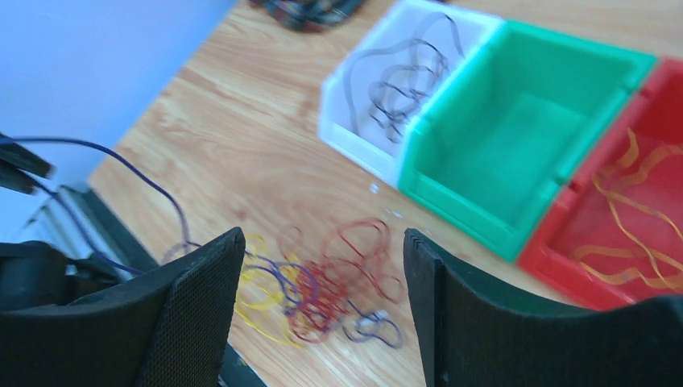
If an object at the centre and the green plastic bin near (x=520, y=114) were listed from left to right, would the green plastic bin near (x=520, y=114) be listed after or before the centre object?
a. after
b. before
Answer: a. after
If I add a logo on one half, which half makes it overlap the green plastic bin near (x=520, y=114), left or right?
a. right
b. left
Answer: a. right
